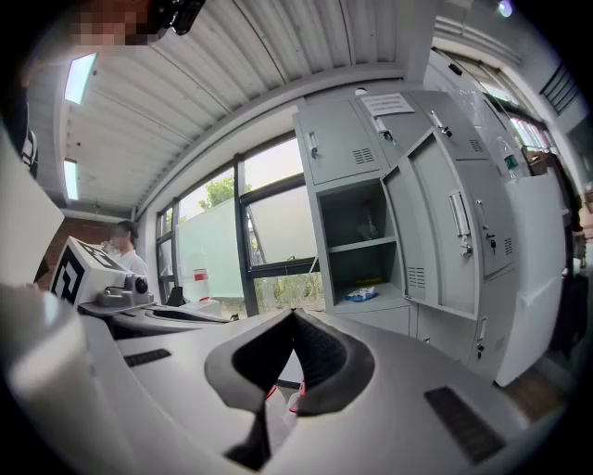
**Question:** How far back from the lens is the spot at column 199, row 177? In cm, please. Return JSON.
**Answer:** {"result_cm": 188.5}

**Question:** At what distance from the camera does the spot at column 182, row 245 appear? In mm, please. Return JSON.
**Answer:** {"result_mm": 2028}

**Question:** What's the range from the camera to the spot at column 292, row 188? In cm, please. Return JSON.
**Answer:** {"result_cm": 139.1}

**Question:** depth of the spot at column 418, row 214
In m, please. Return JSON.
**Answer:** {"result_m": 0.298}

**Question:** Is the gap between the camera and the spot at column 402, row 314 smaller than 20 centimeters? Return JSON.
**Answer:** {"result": false}

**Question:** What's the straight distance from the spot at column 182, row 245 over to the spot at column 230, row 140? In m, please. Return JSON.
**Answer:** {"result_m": 1.863}

